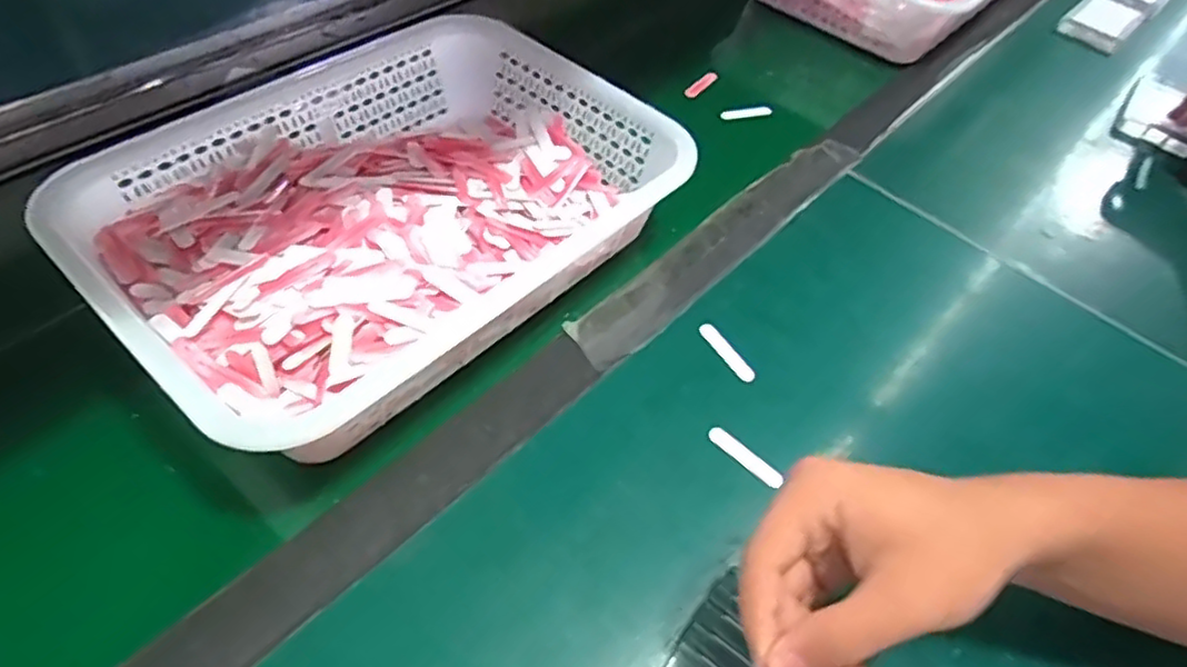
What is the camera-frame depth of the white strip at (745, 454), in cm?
42.2
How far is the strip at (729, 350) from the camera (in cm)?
46.7
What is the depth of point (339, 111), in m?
0.44
